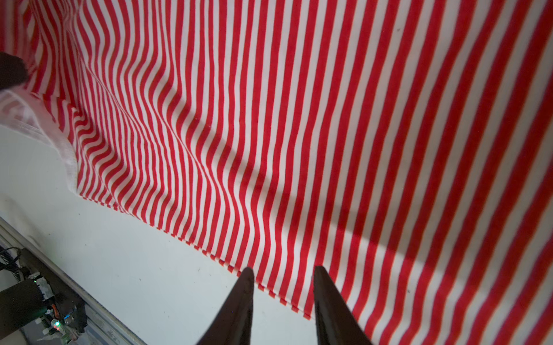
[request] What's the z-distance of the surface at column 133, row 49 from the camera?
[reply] Approximately 0.151 m.
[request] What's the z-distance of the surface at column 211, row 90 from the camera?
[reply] Approximately 0.132 m.
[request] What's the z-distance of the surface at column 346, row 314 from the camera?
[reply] Approximately 0.065 m.
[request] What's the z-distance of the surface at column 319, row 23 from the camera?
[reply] Approximately 0.101 m.
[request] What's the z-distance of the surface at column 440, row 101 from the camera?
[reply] Approximately 0.089 m.
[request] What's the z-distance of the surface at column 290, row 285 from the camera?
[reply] Approximately 0.141 m.
